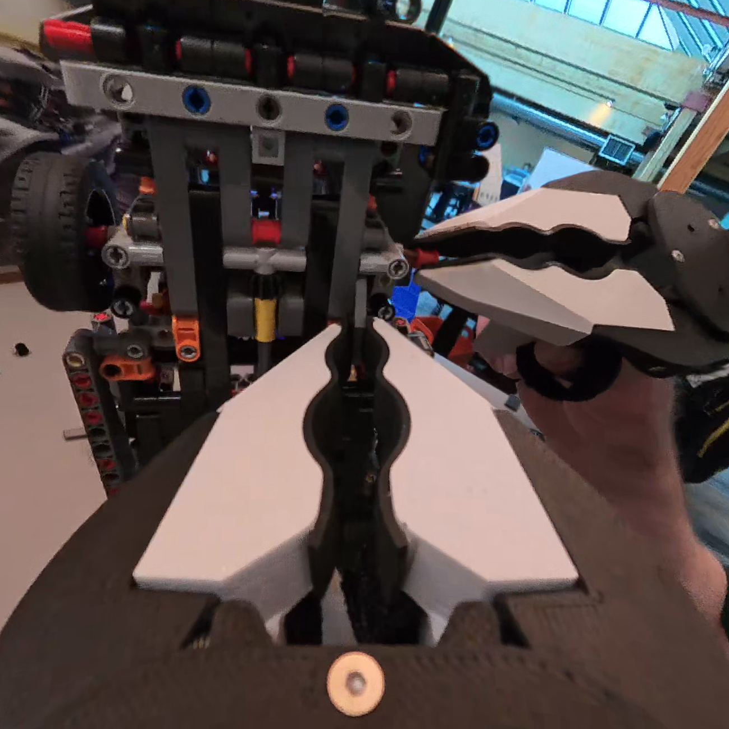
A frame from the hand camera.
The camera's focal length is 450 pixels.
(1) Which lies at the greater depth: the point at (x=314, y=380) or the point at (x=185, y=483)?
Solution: The point at (x=314, y=380).
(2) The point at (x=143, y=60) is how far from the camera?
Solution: Around 9.9 cm.
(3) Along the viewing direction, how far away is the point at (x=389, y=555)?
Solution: Around 7.2 cm.
